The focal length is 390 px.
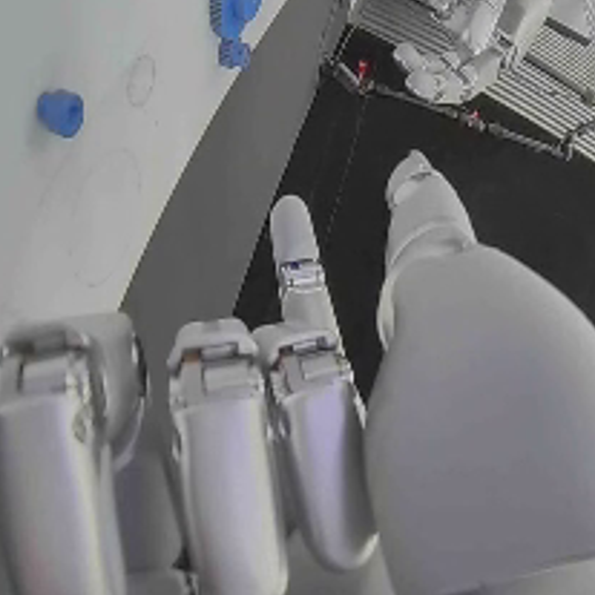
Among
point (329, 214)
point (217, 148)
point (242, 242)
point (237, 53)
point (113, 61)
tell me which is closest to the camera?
point (113, 61)

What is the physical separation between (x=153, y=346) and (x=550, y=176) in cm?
107.1

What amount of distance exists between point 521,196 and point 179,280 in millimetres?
913

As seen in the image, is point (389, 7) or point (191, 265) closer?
point (191, 265)

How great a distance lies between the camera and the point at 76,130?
13.5 cm

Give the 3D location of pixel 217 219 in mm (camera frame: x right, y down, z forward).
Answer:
(-92, -69, 437)

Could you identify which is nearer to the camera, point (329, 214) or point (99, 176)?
point (99, 176)

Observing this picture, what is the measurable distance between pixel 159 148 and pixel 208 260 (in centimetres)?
20.1

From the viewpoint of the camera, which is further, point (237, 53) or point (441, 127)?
point (441, 127)

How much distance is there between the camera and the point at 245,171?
19.00 inches

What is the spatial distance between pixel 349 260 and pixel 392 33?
51.3 cm

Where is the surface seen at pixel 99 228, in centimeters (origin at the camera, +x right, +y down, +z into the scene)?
(-11.7, -3.0, 21.5)

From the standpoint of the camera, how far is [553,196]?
0.91 metres

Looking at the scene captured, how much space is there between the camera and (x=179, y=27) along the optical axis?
0.22 m

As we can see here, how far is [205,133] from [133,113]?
5.08 inches

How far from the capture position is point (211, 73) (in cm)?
28.2

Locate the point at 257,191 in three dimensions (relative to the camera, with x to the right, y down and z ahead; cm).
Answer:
(-6.2, -12.5, 57.1)

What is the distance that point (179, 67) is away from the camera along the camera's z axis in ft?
0.77

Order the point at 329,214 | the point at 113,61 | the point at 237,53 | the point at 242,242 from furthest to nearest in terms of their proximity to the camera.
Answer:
the point at 329,214 > the point at 242,242 > the point at 237,53 > the point at 113,61

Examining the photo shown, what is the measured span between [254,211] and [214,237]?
0.496 feet

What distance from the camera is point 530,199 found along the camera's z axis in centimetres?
90.5

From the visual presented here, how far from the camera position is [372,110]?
37.47 inches

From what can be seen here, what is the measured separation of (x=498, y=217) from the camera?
0.89m
